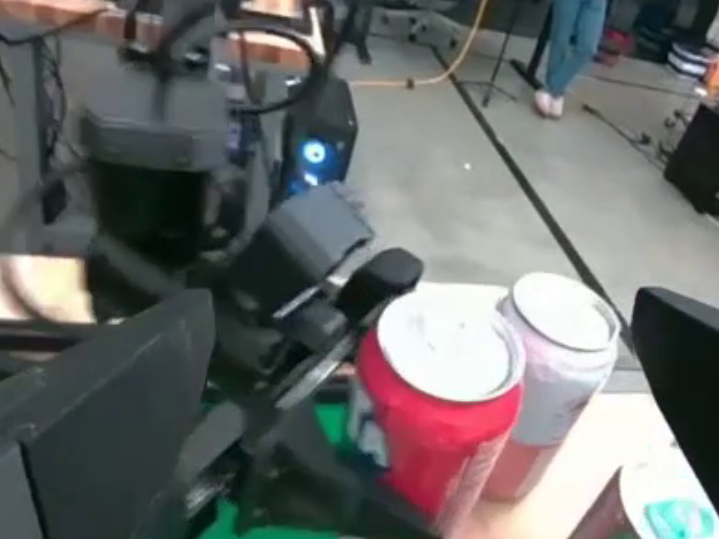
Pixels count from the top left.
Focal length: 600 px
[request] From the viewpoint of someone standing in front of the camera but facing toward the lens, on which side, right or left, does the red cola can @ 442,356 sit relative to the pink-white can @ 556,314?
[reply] right
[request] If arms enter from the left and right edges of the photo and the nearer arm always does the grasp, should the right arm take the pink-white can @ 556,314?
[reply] yes
